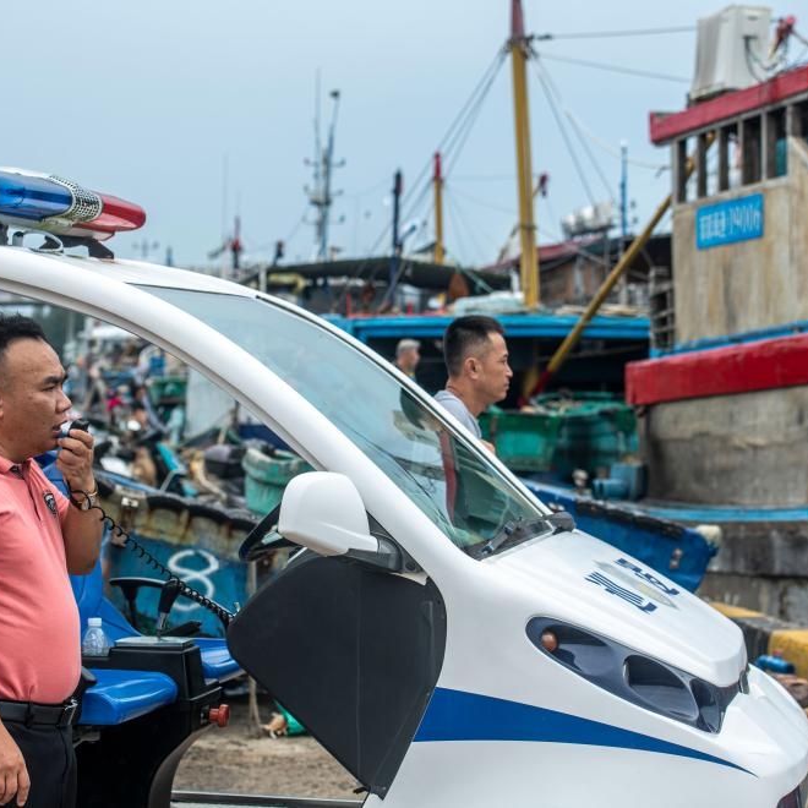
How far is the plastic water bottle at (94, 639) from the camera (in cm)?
410.2
